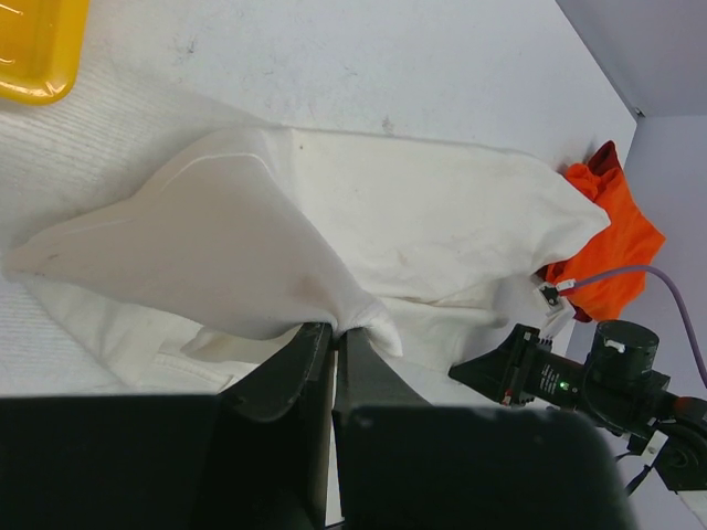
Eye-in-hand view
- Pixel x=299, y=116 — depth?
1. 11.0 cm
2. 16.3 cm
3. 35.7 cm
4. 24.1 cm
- 3
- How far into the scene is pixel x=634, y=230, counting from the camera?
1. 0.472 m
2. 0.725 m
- 2
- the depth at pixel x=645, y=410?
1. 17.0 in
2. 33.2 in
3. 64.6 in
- 1
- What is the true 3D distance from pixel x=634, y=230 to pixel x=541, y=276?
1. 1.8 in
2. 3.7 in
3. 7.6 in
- 3
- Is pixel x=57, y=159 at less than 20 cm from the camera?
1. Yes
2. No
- 2
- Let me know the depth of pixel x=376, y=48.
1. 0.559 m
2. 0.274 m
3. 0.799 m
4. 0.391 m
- 4
